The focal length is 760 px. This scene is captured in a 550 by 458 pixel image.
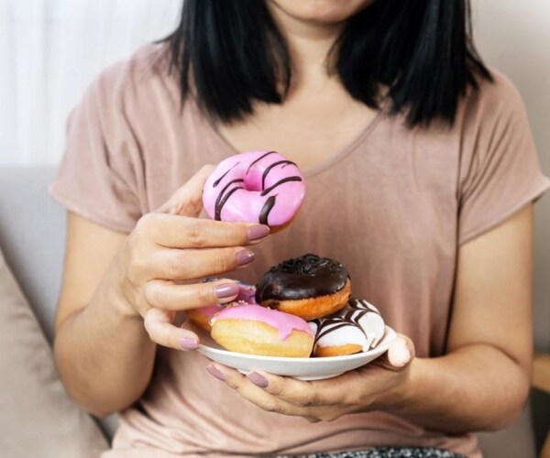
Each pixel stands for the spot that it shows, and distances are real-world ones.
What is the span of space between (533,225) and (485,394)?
2.15 feet

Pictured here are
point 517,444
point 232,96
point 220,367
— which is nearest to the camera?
point 220,367

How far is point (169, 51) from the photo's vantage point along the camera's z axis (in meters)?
1.12

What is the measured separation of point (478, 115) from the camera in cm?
111

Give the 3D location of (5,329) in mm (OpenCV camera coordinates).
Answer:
(-407, 151, 1150)

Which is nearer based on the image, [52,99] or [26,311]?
[26,311]

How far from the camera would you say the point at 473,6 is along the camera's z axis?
4.87 ft

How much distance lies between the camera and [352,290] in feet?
3.49

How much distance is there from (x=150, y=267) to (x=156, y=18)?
2.77ft

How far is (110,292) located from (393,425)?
0.46 m

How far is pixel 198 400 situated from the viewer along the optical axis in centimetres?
105

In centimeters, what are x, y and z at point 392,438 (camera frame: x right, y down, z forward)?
(16, 29, 107)

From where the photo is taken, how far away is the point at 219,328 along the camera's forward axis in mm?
722

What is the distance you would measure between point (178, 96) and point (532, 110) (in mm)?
793

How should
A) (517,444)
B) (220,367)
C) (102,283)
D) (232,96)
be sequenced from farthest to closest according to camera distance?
(517,444)
(232,96)
(102,283)
(220,367)

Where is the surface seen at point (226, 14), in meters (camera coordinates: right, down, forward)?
(-0.07, -0.30, 1.08)

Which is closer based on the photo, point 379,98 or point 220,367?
point 220,367

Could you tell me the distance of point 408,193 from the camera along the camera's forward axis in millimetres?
1074

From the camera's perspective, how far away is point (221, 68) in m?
1.07

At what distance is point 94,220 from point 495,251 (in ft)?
1.86

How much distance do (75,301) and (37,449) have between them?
235mm

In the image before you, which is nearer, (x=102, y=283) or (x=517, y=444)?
(x=102, y=283)

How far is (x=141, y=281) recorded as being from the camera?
0.75 meters
